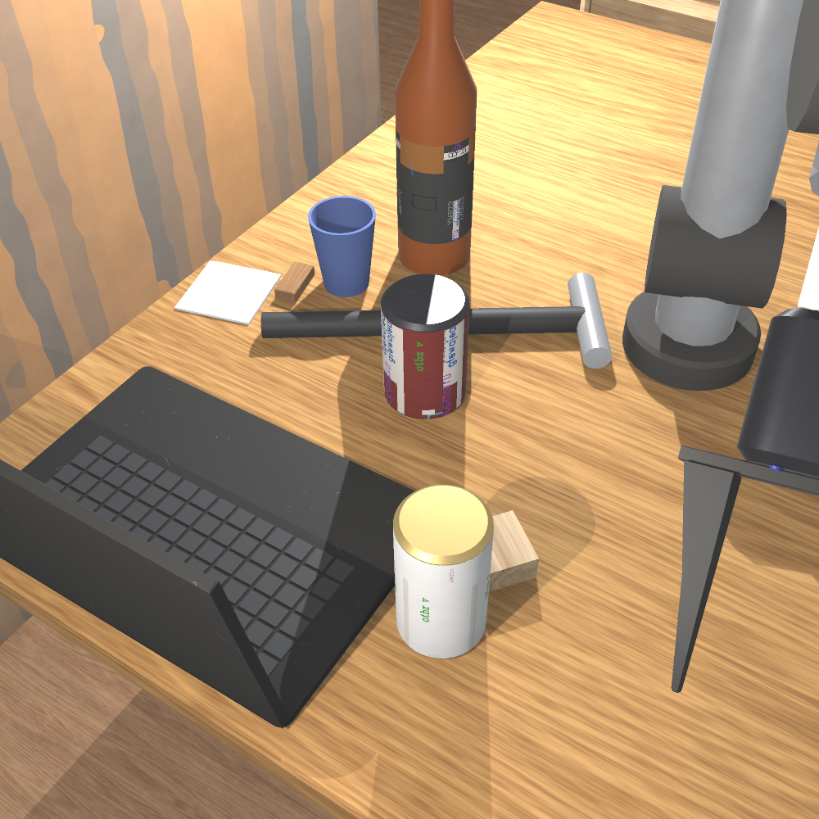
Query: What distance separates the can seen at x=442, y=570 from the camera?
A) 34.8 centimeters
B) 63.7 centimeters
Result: B)
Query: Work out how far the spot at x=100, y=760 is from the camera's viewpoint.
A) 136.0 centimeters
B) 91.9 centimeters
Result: A)
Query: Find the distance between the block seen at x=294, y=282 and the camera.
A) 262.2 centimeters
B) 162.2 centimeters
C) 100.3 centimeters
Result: C)
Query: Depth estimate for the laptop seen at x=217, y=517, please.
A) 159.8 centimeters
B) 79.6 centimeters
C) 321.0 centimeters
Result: B)
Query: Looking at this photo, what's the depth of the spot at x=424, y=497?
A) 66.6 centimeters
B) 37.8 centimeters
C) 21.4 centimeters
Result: A)
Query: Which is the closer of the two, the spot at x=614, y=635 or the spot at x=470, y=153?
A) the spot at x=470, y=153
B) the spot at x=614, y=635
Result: B)
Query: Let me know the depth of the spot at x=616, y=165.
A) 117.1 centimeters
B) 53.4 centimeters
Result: A)
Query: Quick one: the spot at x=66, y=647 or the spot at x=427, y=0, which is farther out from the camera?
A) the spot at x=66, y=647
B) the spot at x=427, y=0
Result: A)
